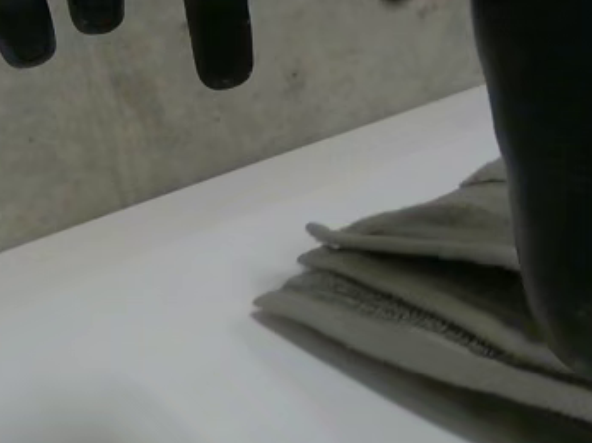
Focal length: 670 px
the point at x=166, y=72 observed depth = 645 millimetres
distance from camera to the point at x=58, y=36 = 580 millimetres
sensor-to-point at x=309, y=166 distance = 644 millimetres
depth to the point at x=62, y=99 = 589 millimetres
